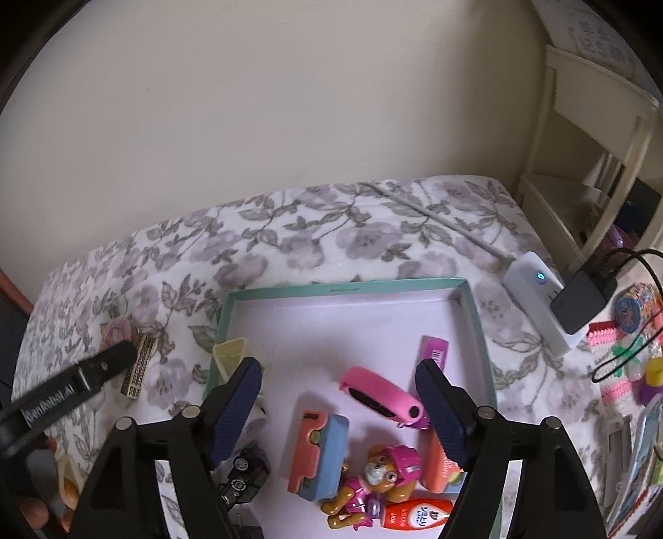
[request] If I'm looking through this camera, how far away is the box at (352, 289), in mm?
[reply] 234
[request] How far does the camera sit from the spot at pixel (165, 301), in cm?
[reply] 28.2
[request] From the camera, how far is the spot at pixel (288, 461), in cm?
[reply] 17.3
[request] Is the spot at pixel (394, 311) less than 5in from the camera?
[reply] No.
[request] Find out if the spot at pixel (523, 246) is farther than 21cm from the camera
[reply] Yes.
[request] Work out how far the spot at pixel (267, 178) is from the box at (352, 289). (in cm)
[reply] 25.6
